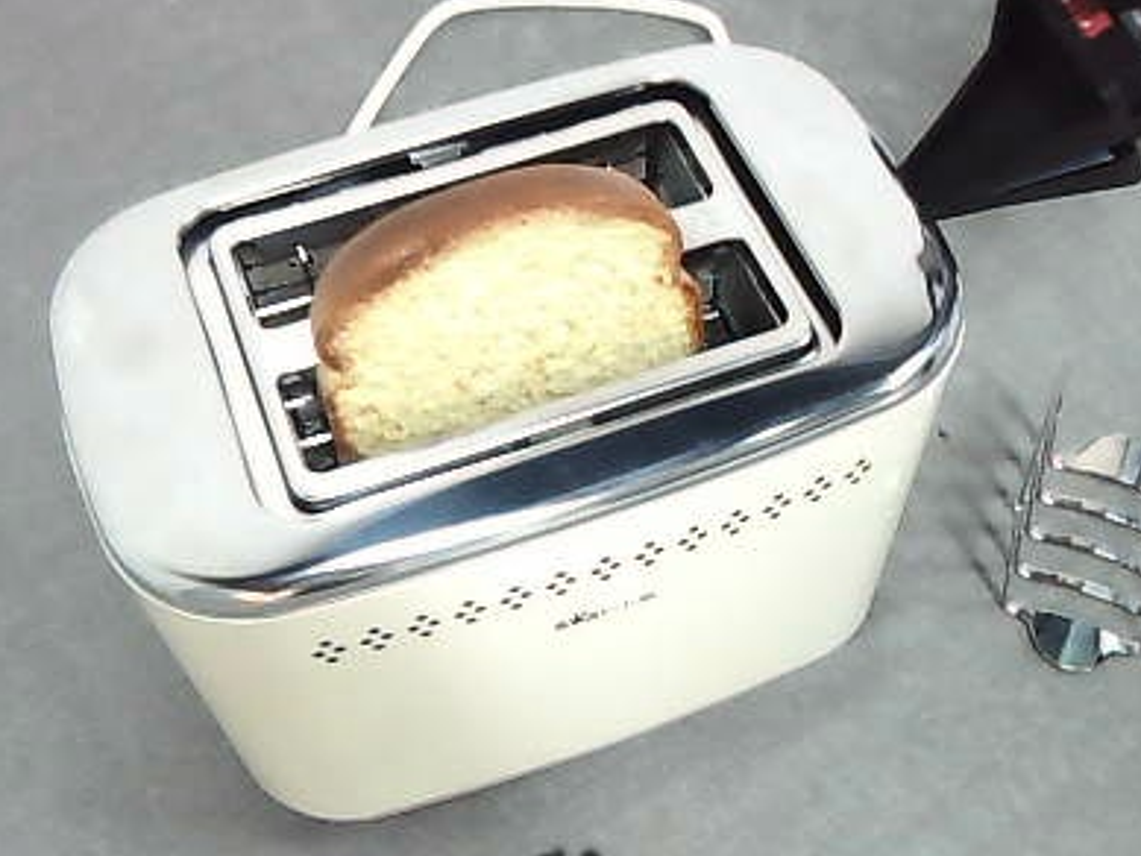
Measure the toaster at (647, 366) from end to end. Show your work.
Actual size ≈ 24.1 cm
Edge pixels: (119, 572), (944, 251)
Apparent size = √((944 − 119)² + (572 − 251)²) = 885 px
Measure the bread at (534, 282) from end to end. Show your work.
Actual size ≈ 10.3 cm
Edge pixels: (319, 356), (680, 233)
Apparent size = √((680 − 319)² + (356 − 233)²) = 381 px
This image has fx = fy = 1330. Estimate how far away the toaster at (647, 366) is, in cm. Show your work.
Depth = focal length × actual size ÷ apparent size = 1330 × 24.1 ÷ 885 = 36.2 cm
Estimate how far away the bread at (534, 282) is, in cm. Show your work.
Depth = focal length × actual size ÷ apparent size = 1330 × 10.3 ÷ 381 = 36.0 cm
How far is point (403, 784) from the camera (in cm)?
45.3
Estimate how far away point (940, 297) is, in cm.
36.9
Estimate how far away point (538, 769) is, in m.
0.50
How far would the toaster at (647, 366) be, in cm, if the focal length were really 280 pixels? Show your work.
Depth = focal length × actual size ÷ apparent size = 280 × 24.1 ÷ 885 = 7.6 cm
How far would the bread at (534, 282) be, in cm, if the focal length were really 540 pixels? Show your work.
Depth = focal length × actual size ÷ apparent size = 540 × 10.3 ÷ 381 = 14.6 cm
